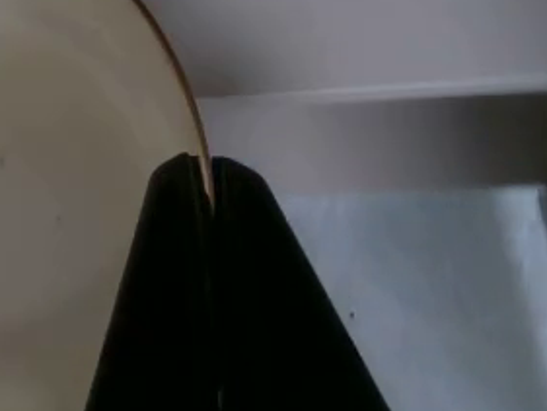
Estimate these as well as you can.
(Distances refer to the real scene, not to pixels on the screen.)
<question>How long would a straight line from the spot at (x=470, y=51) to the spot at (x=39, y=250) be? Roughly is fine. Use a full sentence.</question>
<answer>The vector from the spot at (x=470, y=51) to the spot at (x=39, y=250) has a length of 18 centimeters.</answer>
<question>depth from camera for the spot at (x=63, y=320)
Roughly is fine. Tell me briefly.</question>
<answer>The spot at (x=63, y=320) is at a depth of 15 centimeters.</answer>
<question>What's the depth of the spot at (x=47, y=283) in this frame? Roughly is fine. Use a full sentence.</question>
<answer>The estimated depth of the spot at (x=47, y=283) from the camera is 15 centimeters.</answer>
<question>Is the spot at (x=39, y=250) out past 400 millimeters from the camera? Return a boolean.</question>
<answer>false</answer>
